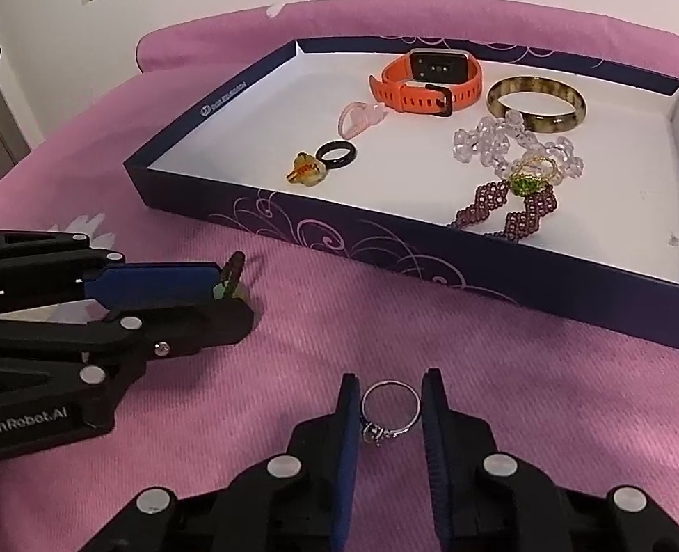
> How far off is pixel <305, 150> from whoever took this picture? I need it in centimeters.
approx. 24.2 cm
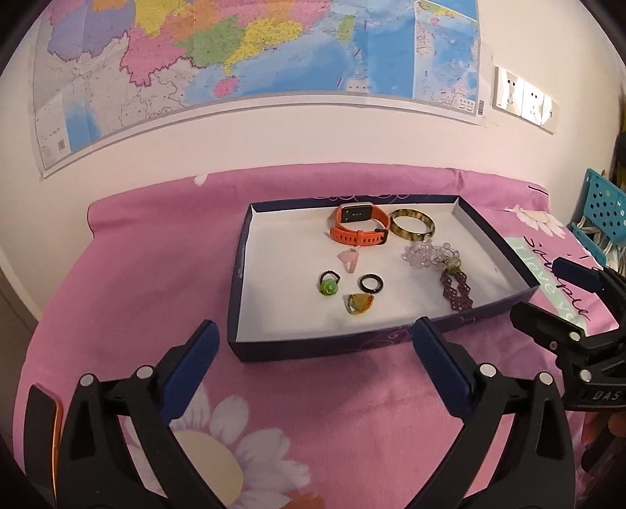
> How far off is pixel <164, 249> from whoever took this picture? I need it in centimeters.
approx. 26.8 cm
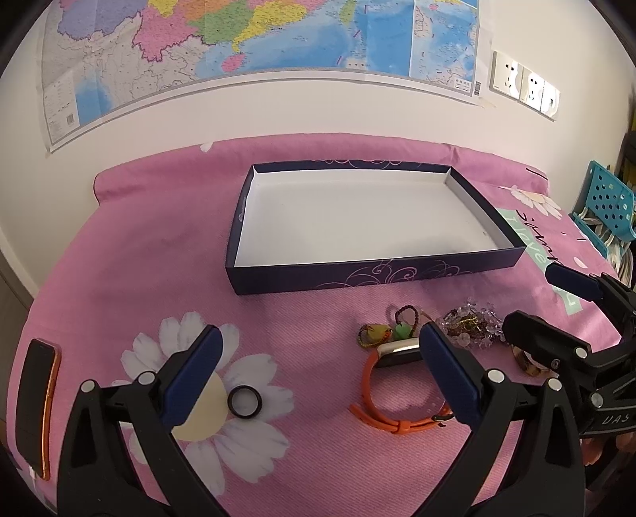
> How far off is pixel <276, 388> from whoever took this picture? I need it in centimeters.
approx. 13.8 cm
